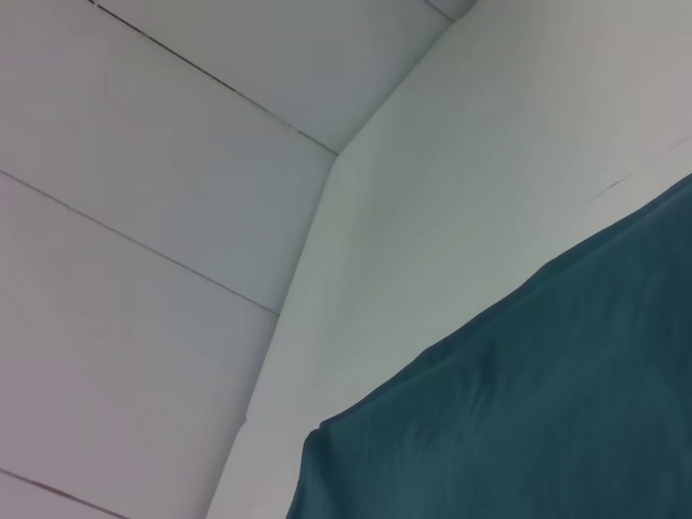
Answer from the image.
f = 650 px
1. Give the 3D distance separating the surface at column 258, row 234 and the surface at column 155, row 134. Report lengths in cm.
The distance is about 24.7 cm.
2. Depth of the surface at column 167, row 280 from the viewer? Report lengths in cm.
Looks like 106.6 cm.
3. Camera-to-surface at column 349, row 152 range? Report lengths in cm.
About 128.6 cm.
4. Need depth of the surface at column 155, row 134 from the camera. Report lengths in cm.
114.7 cm from the camera.
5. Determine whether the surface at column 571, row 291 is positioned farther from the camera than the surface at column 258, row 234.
no
